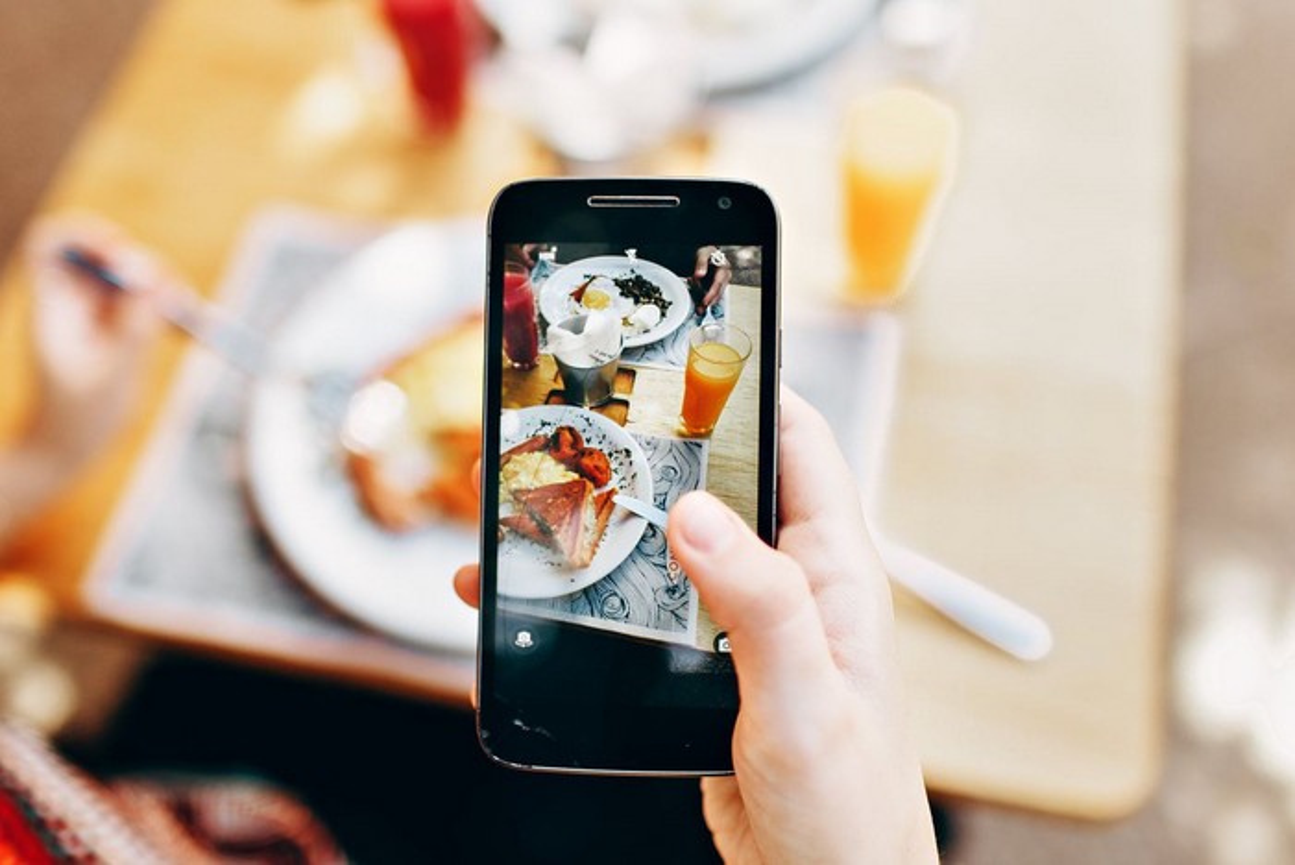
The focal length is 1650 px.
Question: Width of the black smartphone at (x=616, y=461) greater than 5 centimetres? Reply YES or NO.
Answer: YES

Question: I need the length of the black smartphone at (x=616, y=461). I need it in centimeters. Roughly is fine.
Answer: 14

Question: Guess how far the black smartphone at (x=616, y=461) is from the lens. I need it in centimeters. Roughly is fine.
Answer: 41

